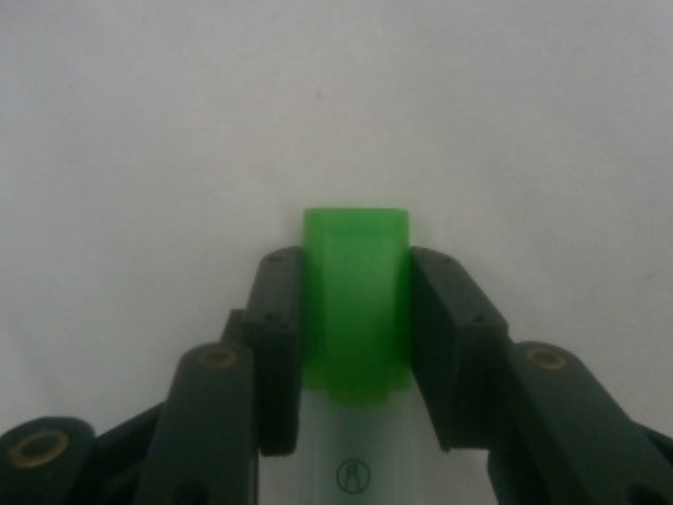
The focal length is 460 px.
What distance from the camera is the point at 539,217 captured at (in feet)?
0.375

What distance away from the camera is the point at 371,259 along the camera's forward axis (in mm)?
84

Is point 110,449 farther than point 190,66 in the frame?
No

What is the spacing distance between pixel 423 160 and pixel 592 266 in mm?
48

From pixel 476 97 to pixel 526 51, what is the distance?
1.8cm

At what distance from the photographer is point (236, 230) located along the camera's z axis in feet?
0.371

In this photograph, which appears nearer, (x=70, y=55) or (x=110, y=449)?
(x=110, y=449)

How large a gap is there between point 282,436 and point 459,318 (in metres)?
0.033

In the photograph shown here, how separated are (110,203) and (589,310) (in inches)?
4.79

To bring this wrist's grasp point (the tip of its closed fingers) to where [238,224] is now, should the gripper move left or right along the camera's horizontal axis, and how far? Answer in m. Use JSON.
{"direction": "left", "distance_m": 0.028}

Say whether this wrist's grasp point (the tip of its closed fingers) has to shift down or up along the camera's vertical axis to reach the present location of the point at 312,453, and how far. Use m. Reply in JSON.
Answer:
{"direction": "down", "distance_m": 0.040}

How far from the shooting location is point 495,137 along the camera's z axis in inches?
4.56

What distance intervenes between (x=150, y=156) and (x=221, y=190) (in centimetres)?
2.1

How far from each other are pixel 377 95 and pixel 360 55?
11 millimetres

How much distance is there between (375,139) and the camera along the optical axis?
0.379 ft

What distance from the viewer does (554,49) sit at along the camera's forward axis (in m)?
0.118

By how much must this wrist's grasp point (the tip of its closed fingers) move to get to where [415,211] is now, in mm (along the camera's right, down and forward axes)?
(16, -19, 1)

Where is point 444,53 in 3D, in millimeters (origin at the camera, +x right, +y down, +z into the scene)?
(27, -51, 117)

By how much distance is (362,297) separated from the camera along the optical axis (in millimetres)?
83

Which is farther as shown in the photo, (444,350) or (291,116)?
(291,116)

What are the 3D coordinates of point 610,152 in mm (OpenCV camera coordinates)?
(68, -25, 116)

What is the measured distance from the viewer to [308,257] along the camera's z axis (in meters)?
0.088

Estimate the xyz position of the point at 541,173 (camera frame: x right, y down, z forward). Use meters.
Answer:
(0.051, -0.020, 0.115)

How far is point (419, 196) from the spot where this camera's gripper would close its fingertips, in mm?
28

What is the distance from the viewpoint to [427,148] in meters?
0.115
